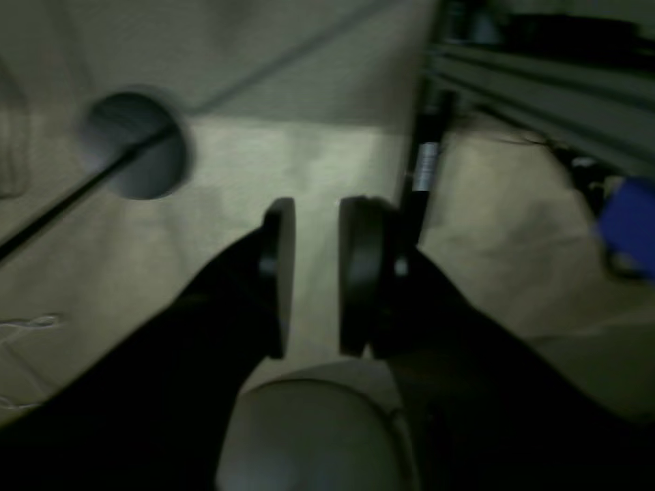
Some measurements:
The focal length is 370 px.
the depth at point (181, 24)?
~346 mm.

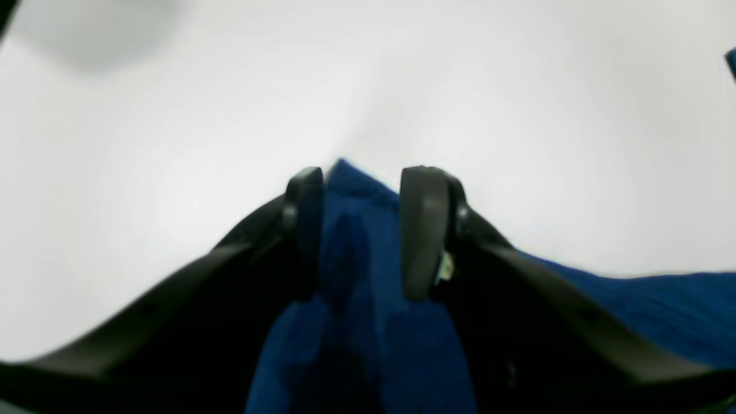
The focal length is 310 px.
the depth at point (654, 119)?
~192 mm.

